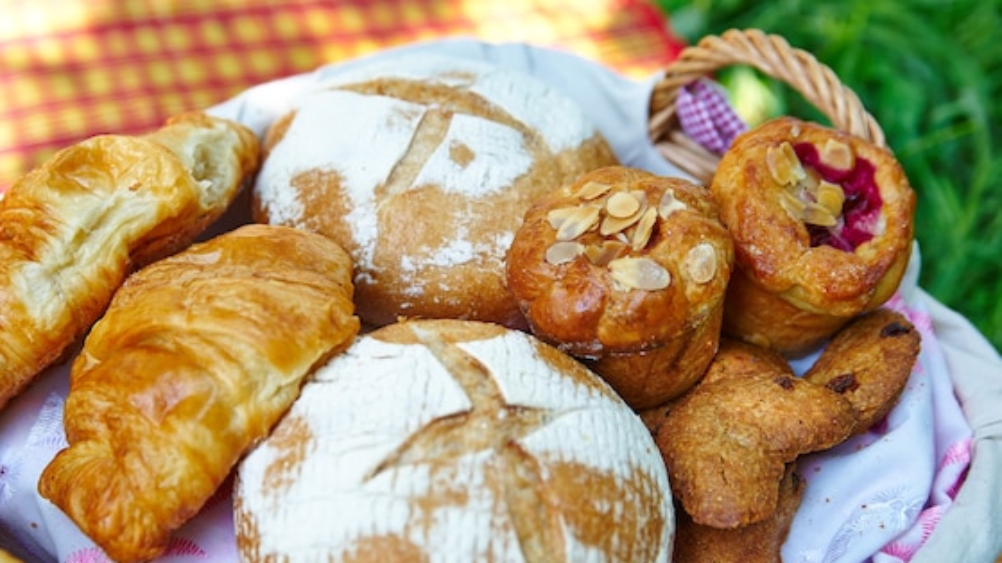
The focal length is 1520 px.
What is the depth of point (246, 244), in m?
0.626
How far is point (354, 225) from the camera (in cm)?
67.5
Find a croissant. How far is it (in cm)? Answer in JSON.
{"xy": [70, 257], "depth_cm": 62.3}
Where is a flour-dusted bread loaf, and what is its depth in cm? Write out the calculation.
Location: (457, 522)
Edge pixels: (239, 501), (669, 547)
Apparent size = sqrt((669 - 239)^2 + (547 - 501)^2) = 432 px
True size: about 15.7 cm
Distance from the camera = focal length * true size / apparent size = 1520 * 15.7 / 432 = 55.2 cm
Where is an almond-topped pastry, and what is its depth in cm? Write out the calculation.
Location: (626, 278)
Edge pixels: (565, 187), (696, 381)
Apparent size = sqrt((696 - 565)^2 + (381 - 187)^2) = 234 px
True size: about 9.5 cm
Distance from the camera = focal length * true size / apparent size = 1520 * 9.5 / 234 = 61.7 cm
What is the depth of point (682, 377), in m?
0.656
